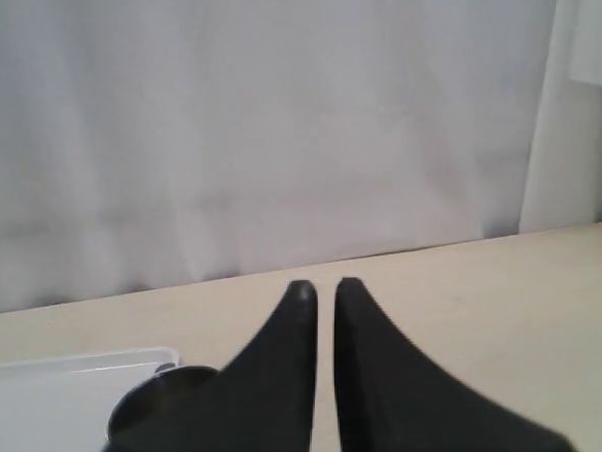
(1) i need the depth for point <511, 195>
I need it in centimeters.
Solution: 68.5 cm
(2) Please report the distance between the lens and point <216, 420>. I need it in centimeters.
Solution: 6.2 cm
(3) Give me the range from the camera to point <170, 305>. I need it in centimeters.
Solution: 64.5 cm
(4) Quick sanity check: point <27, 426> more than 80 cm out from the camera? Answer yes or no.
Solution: No
